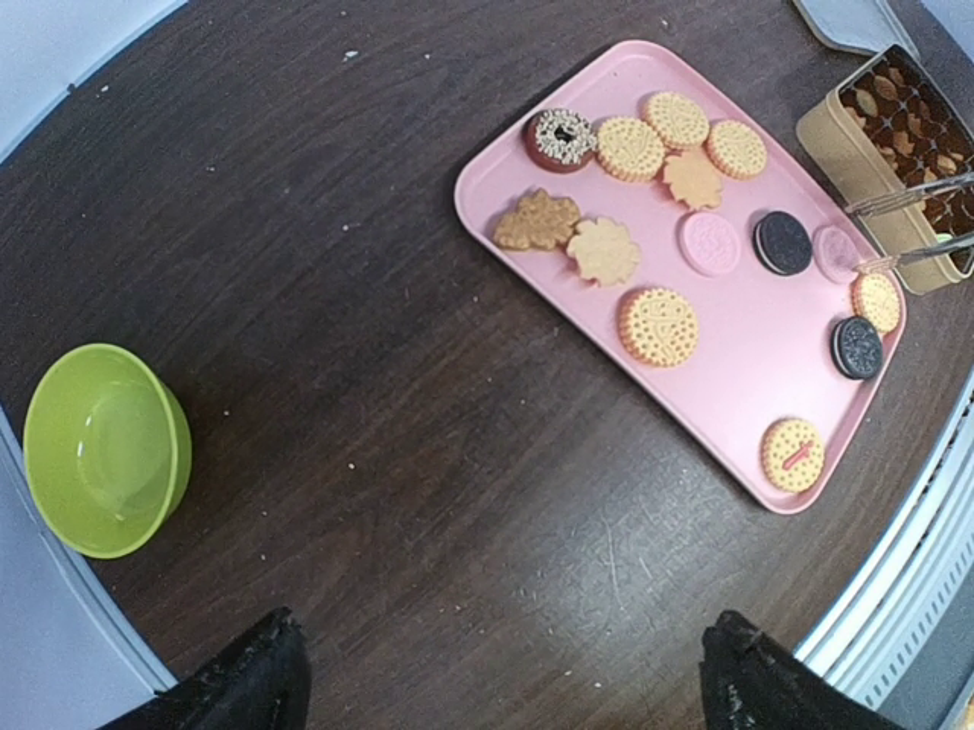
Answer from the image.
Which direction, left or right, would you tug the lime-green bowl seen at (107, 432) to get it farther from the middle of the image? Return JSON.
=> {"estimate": "left"}
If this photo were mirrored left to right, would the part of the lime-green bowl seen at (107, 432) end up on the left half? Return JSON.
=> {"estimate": "no"}
